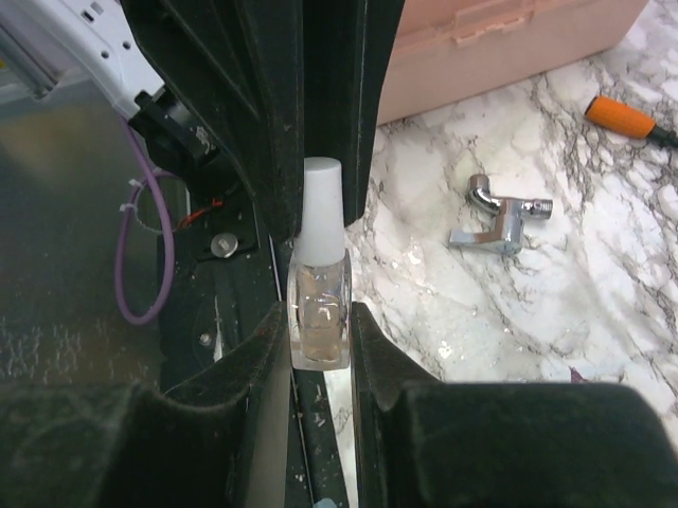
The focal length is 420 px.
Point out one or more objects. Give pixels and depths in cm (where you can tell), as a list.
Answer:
- orange handle (623, 116): 42.4 cm
- purple cable (168, 254)
- chrome bracket (498, 217): 39.6 cm

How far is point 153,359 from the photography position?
403mm

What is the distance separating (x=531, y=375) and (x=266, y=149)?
1.073 ft

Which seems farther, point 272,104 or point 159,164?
point 159,164

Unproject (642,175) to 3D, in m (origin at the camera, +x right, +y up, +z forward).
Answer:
(0.305, 0.082, 0.417)

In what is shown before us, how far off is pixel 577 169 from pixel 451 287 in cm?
18.9

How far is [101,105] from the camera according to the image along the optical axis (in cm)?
57.4

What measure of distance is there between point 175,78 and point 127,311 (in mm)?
354

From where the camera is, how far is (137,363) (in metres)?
0.404

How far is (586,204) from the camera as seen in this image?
412 millimetres

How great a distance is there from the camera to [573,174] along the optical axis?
42.9cm

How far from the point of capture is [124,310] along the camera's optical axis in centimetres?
41.7

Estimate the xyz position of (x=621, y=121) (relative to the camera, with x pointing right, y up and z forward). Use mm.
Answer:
(290, 140, 426)

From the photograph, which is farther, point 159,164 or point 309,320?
point 159,164

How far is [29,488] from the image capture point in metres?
0.029

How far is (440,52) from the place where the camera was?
39.9 cm

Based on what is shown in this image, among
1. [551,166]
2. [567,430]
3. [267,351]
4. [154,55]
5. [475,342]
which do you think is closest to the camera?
[567,430]

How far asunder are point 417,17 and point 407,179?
156mm
